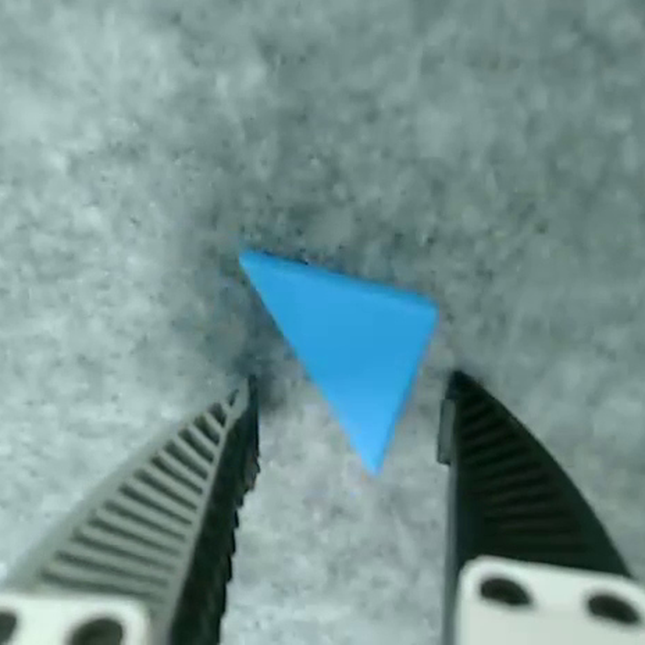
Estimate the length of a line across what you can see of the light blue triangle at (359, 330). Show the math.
True size ≈ 2.5 cm
Edges: (304, 365), (418, 294)
Size in pixels = sqrt((418 - 304)^2 + (365 - 294)^2) = 134 px
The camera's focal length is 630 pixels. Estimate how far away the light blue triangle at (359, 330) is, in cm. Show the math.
Distance = focal length * true size / size in pixels = 630 * 2.5 / 134 = 11.8 cm
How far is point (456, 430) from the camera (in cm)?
10.8
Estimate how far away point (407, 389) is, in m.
0.123
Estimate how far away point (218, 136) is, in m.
0.112
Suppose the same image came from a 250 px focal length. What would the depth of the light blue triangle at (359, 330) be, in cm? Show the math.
Distance = focal length * true size / size in pixels = 250 * 2.5 / 134 = 4.7 cm
